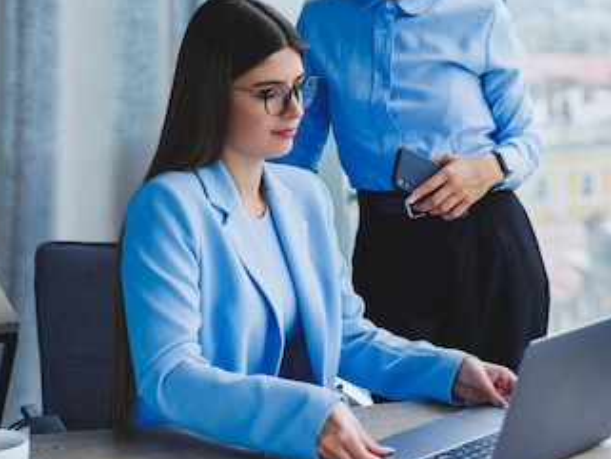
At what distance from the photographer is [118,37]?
4224mm

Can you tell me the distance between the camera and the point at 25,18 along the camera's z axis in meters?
4.14

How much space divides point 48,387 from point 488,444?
1.57 m

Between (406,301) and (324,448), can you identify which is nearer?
(324,448)

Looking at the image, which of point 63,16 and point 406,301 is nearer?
point 406,301

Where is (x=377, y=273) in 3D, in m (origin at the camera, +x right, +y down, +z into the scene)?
(0.13, 0.08, 2.47)

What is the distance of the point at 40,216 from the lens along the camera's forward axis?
13.8 feet

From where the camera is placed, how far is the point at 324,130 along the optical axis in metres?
2.55

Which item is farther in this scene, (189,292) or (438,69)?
(438,69)

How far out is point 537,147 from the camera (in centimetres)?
247

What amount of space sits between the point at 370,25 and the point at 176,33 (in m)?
1.91

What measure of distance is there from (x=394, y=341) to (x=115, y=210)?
7.60 ft

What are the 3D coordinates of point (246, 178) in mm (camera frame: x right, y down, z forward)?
(-87, -76, 1995)

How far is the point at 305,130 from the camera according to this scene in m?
2.54

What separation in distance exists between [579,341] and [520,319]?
0.87 m

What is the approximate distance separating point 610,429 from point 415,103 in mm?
819

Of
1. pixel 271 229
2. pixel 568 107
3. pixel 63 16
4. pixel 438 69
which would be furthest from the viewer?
pixel 63 16

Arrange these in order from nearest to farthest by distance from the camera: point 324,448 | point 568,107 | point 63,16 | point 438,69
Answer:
point 324,448 → point 438,69 → point 568,107 → point 63,16

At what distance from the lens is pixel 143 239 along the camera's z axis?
1.87 metres

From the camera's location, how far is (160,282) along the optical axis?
184 centimetres

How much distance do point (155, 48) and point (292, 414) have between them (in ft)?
8.92

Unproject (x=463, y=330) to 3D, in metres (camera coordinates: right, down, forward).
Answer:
(0.29, 0.18, 2.44)

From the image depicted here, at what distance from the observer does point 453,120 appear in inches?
95.7
